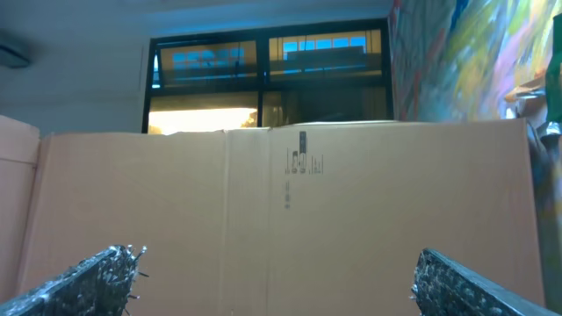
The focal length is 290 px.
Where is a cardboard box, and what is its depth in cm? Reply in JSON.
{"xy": [285, 218], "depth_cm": 80.9}
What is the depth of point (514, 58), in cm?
84.8
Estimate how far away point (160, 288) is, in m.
0.842
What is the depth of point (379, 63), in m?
2.605
